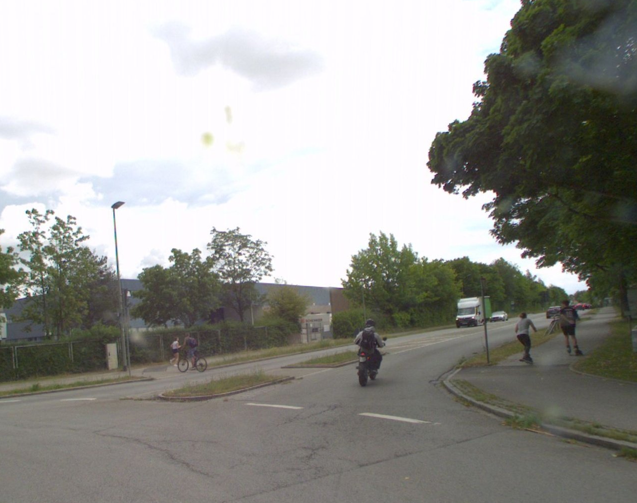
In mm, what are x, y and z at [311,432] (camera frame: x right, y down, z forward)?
(-122, 2709, 7252)

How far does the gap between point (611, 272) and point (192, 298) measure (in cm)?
2185

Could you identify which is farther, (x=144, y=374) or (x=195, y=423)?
(x=144, y=374)

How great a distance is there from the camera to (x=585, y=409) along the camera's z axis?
8.04m

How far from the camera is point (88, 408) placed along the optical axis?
11.1 meters

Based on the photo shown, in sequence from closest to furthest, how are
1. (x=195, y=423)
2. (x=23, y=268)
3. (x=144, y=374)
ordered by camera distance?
(x=195, y=423)
(x=144, y=374)
(x=23, y=268)

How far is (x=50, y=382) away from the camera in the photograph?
61.2 feet

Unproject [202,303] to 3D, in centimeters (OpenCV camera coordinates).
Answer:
(-935, 395, 3764)

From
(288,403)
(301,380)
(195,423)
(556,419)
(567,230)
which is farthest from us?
(567,230)

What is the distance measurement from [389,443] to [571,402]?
385 cm

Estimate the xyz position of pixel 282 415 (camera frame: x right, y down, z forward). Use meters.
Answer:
(-0.68, 2.99, 8.80)

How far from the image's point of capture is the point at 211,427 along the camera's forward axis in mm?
7757

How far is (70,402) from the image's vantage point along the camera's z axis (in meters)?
12.3

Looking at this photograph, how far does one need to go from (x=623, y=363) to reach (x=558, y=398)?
21.3 feet

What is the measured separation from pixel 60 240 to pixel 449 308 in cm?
6102

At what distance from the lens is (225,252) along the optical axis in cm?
3604

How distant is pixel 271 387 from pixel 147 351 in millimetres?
16382

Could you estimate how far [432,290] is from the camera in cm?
6691

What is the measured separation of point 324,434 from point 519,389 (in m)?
5.10

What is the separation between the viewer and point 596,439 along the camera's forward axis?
6.40m

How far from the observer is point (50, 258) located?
89.1 ft

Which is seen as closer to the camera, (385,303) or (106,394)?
(106,394)

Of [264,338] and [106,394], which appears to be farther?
[264,338]
